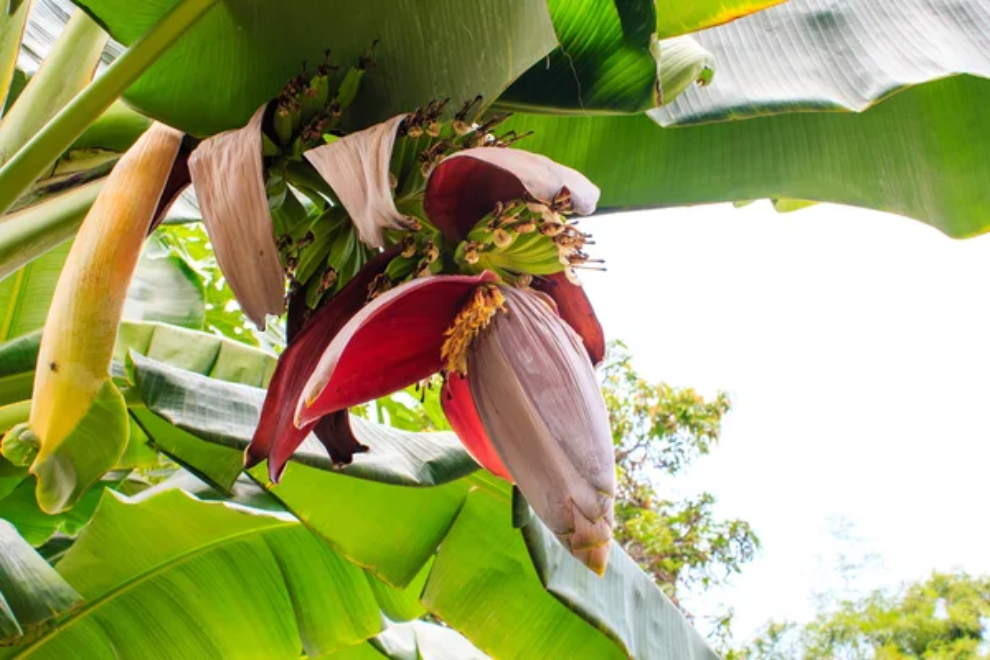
please estimate depth for the banana bunch at column 523, row 241
roughly 121.1 centimeters
please estimate depth for the banana flower
roughly 114.7 centimeters
